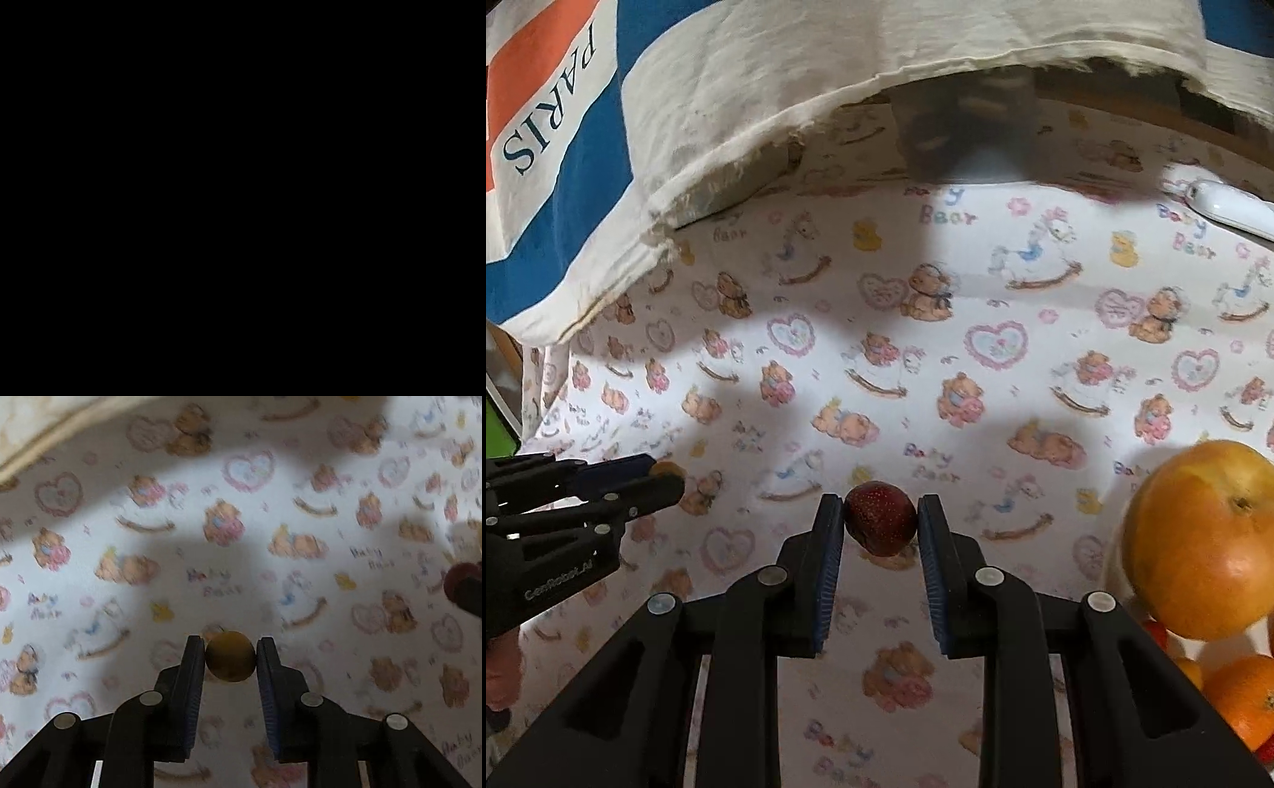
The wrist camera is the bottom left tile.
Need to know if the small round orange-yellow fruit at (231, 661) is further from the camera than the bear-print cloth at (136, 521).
No.

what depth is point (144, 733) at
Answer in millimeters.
Somewhere near 67 mm.

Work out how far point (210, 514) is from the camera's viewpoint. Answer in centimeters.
20.0 cm, roughly.

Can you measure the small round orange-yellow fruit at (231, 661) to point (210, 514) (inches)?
Estimated: 4.8 in.

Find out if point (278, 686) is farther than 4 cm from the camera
Yes.

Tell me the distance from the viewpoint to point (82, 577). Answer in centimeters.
Approximately 19.0 cm.

